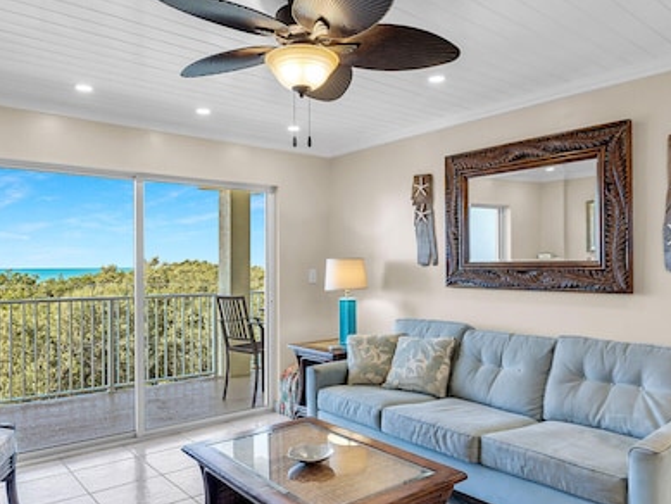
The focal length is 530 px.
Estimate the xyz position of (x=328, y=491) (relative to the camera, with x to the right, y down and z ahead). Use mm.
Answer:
(-30, 937, 2090)

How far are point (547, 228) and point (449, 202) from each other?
2.66 ft

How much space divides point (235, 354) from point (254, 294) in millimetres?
742

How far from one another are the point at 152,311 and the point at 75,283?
32.9 inches

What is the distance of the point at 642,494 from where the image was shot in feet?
7.20

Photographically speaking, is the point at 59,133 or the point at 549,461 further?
the point at 59,133

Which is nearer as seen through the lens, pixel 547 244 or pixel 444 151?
pixel 547 244

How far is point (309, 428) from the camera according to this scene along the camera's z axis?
287 centimetres

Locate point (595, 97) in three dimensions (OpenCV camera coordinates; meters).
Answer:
(1.64, -0.98, 3.37)

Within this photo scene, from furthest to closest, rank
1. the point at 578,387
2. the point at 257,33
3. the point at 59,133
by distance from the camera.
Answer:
the point at 59,133 → the point at 578,387 → the point at 257,33

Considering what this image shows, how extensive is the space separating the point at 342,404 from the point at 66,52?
108 inches

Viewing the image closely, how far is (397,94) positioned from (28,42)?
2.23 metres

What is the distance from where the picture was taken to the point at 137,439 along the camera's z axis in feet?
13.7

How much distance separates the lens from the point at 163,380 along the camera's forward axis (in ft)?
17.7

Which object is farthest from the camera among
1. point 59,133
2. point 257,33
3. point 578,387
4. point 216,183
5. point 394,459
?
point 216,183

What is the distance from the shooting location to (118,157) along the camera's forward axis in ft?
13.2

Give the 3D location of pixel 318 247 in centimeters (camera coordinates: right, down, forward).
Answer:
(-18, -5, 531)

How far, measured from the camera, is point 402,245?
462 centimetres

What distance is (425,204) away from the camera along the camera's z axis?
4388mm

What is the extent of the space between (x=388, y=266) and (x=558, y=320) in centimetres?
158

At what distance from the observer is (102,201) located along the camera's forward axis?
4.19m

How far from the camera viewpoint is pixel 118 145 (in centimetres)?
404
